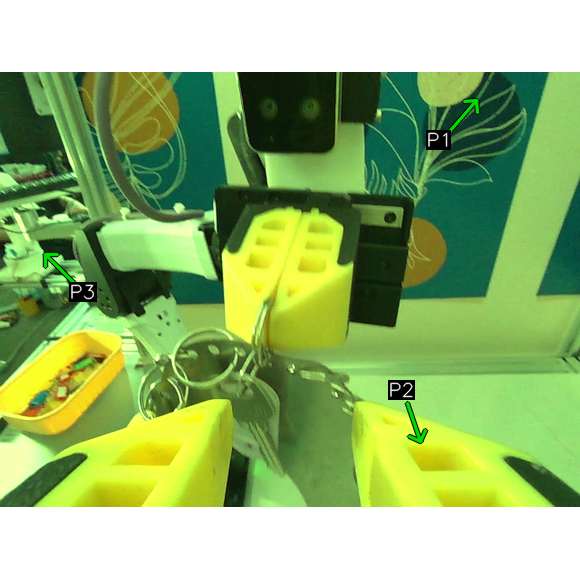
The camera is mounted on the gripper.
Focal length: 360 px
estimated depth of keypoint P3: 1.236m
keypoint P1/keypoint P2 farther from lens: keypoint P1
